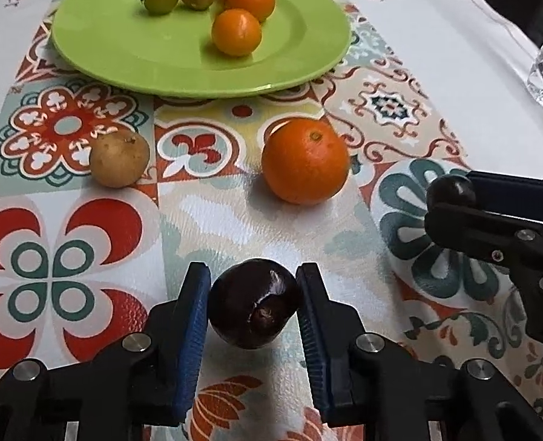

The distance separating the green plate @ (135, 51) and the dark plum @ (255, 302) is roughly 18.8 cm.
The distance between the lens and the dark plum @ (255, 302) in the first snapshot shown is 10.5 cm.
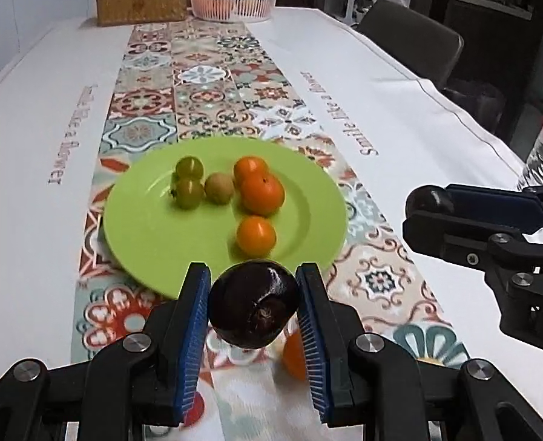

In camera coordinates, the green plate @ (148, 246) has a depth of 29.6 cm.
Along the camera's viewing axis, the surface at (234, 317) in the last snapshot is 10.5 cm out.
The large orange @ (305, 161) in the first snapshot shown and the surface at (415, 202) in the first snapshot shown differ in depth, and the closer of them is the large orange @ (305, 161) in the first snapshot shown.
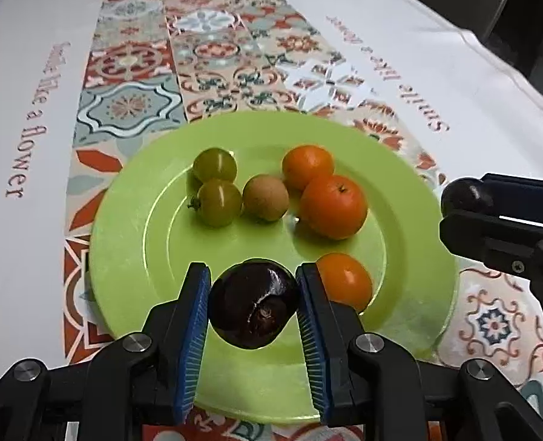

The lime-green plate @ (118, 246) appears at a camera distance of 19.6 cm.
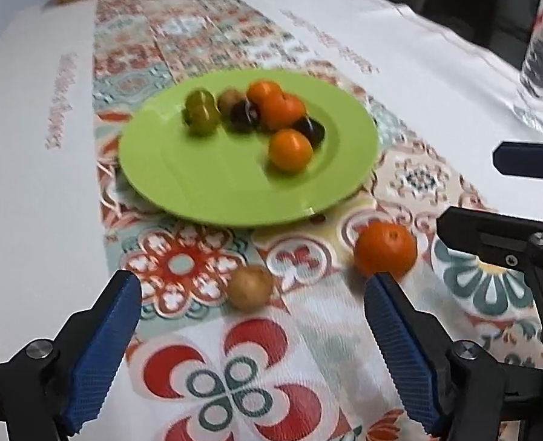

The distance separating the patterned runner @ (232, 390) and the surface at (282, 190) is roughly 14.6 cm.
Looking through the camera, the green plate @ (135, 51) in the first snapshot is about 21.0 cm away.
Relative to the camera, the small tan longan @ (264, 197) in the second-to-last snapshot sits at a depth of 21.9 cm.
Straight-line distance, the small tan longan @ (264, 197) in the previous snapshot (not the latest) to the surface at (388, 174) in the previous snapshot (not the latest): 9.5 cm.
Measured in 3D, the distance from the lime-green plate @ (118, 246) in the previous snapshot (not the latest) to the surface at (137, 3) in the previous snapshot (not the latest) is 46.5 cm.
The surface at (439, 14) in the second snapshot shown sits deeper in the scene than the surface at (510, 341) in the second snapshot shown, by 139.0 cm.
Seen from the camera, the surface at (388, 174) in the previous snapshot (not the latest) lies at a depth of 25.3 cm.
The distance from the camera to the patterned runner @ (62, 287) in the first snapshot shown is 13.4 cm.
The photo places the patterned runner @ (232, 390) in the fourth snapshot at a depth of 18.5 cm.
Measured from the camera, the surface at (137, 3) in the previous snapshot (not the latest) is 47.9 cm away.
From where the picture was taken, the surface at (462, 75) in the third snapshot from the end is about 201.1 cm away.
